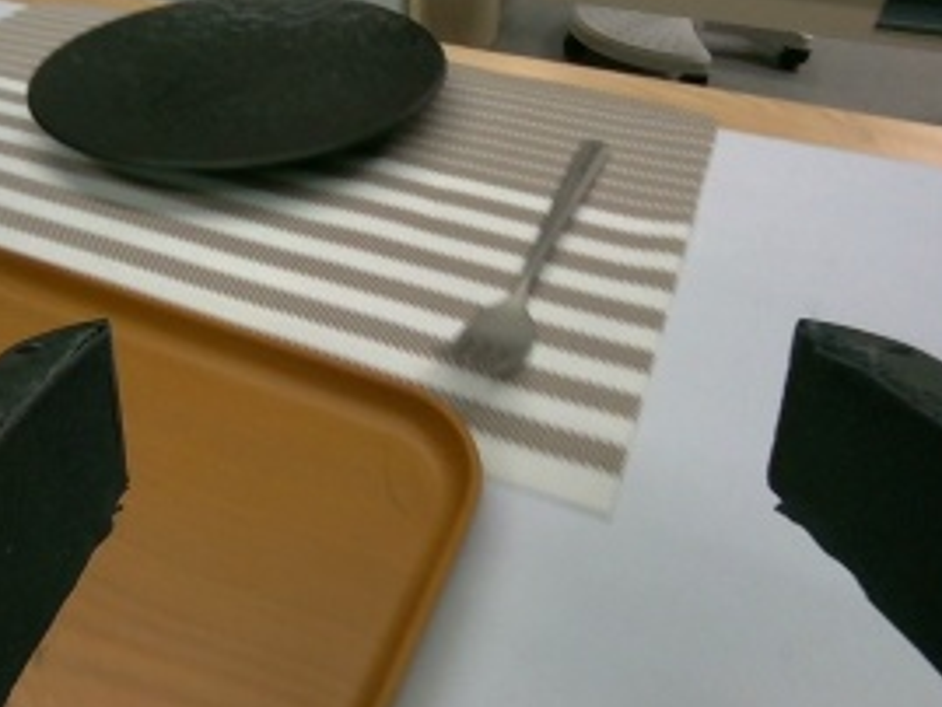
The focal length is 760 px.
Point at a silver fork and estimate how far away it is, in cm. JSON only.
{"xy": [488, 348], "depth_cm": 25.5}
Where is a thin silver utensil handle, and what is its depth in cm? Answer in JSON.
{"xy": [593, 152], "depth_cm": 35.5}
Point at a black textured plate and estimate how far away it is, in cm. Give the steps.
Location: (260, 78)
Edges: (29, 99), (444, 62)
Span in the image = sqrt((444 - 29)^2 + (99 - 62)^2) = 417 px
Physical span: about 20.2 cm
Depth = focal length * physical span / span in the image = 760 * 20.2 / 417 = 36.8 cm
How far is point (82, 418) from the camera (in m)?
0.08
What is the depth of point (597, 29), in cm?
185.8
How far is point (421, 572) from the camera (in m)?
0.19
